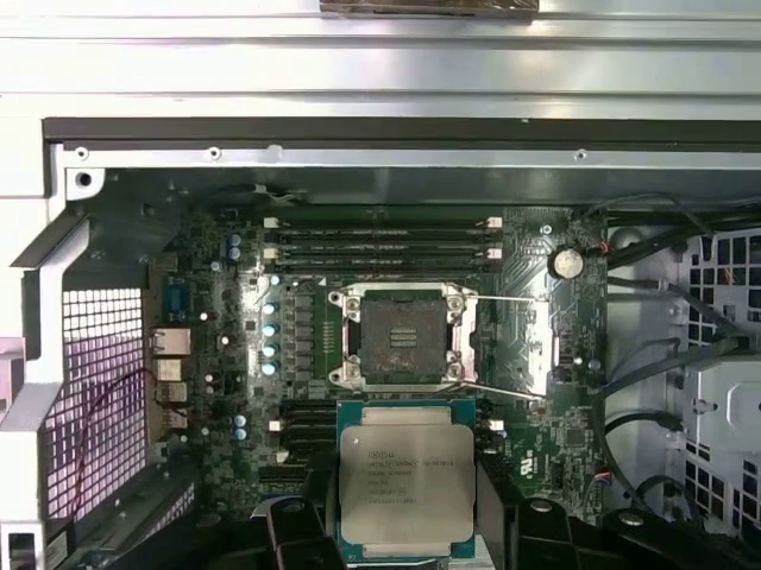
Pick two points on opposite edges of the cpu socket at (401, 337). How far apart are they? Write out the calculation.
True span ≈ 8.7 cm
Edges: (343, 337), (469, 337)
Span in pixels = 469 - 343 = 126 px
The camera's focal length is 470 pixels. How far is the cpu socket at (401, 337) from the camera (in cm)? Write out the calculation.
Depth = focal length * true span / span in pixels = 470 * 8.7 / 126 = 32.5 cm
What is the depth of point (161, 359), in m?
0.300
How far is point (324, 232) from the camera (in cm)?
32.6
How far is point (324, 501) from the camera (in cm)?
11.1
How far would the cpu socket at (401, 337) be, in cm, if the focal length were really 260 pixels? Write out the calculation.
Depth = focal length * true span / span in pixels = 260 * 8.7 / 126 = 18.0 cm
